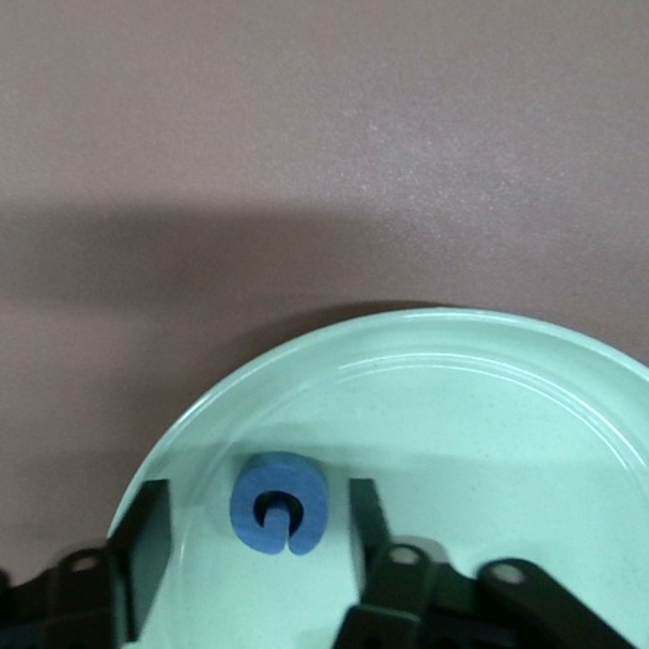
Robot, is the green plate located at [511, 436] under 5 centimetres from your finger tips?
No.
